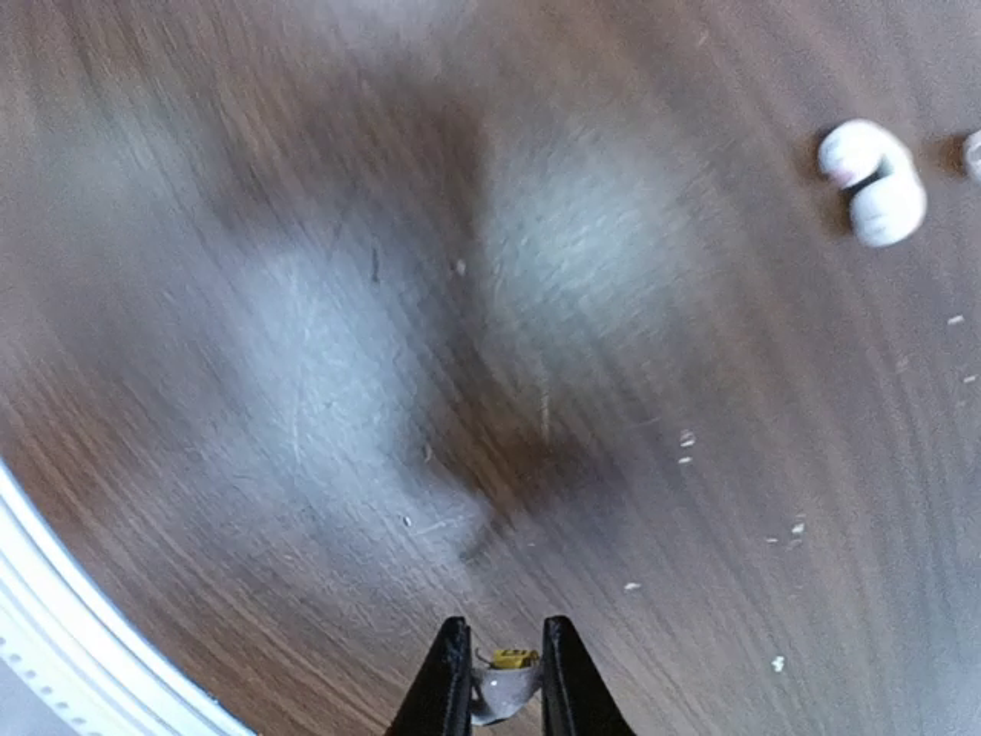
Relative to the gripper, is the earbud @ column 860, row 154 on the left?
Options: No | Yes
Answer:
No
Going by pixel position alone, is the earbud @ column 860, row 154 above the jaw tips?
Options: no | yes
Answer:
yes
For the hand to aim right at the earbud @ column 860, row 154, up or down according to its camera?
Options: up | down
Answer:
up
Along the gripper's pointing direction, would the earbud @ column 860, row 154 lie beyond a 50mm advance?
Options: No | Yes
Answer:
No
